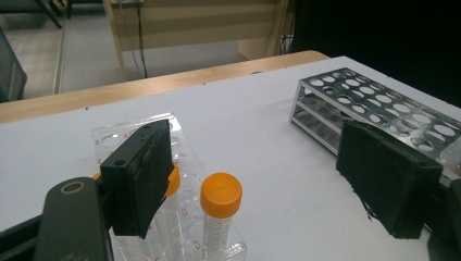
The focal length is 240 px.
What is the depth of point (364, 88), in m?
0.313
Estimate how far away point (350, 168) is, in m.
0.092
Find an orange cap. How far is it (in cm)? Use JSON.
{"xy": [221, 191], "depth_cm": 11.6}
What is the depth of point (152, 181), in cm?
7.8
